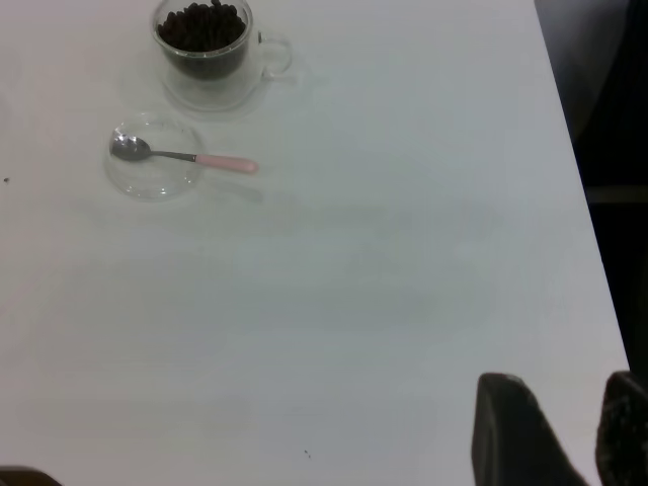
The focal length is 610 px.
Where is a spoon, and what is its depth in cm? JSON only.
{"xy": [132, 149], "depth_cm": 55.3}
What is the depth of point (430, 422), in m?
0.448
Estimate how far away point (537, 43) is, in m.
0.636
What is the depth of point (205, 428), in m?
0.440
